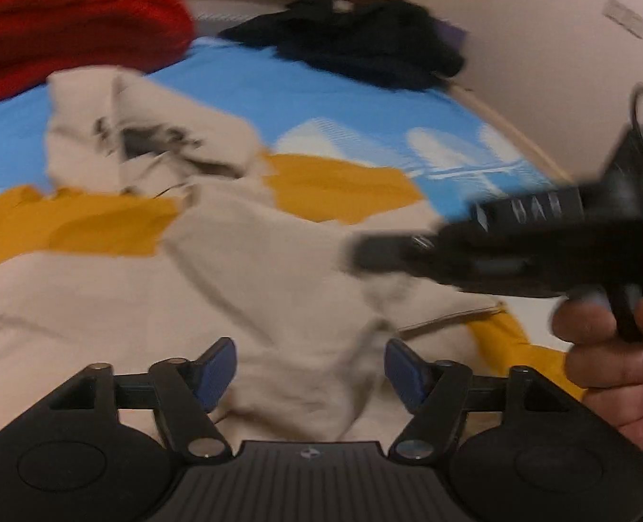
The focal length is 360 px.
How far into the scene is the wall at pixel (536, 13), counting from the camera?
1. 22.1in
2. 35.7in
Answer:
2. 35.7in
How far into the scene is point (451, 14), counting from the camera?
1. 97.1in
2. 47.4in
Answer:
2. 47.4in
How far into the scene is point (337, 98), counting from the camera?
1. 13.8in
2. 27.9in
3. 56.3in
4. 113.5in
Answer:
2. 27.9in
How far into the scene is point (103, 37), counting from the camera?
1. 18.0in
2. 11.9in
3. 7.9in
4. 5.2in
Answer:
1. 18.0in
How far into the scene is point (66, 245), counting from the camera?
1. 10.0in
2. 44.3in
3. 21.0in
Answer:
1. 10.0in
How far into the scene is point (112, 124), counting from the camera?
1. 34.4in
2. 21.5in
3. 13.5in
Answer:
3. 13.5in
